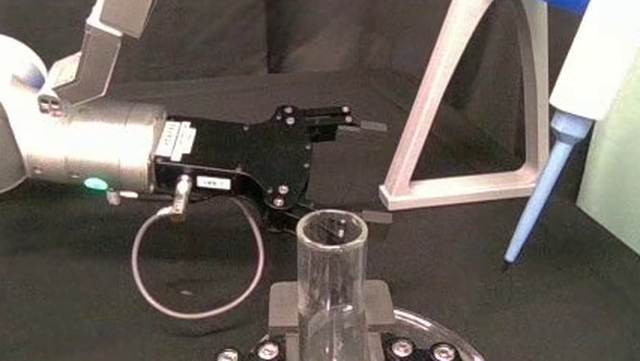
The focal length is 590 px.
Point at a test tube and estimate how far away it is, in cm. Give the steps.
Pixel: (343, 358)
Edges: (299, 315), (364, 315)
Span in pixels = 364 - 299 = 65 px
True span ≈ 1.5 cm
Depth = focal length · true span / span in pixels = 590 · 1.5 / 65 = 13.6 cm
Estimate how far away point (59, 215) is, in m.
0.502
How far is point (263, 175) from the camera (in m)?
0.362
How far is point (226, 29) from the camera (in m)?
0.788
